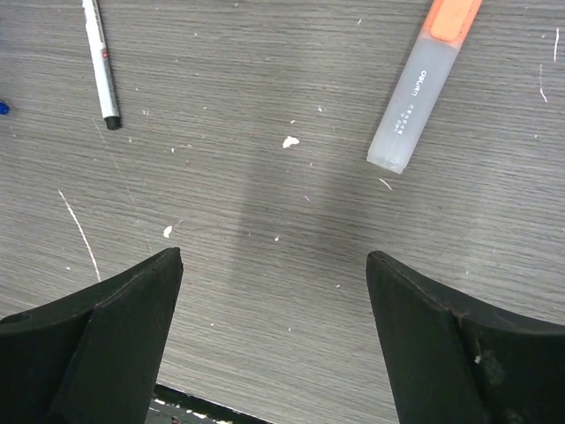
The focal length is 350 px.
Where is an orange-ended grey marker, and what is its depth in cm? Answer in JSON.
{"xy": [450, 18], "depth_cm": 18.0}
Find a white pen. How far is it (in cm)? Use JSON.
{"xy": [99, 52], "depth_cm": 23.8}
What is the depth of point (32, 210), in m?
0.272
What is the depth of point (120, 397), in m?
0.094
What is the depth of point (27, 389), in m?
0.062
